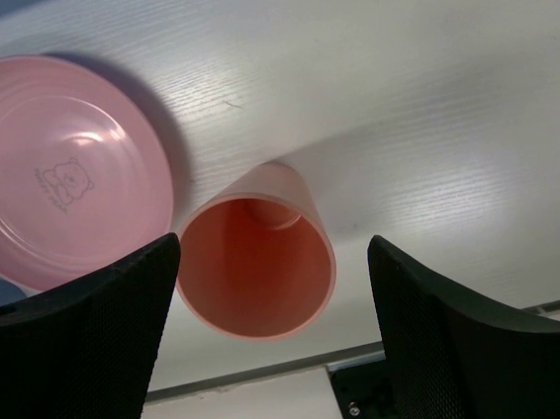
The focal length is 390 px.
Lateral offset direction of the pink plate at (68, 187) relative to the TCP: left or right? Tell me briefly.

Left, judging by the image.

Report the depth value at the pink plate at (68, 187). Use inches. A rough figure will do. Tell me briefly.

Its depth is about 13 in.

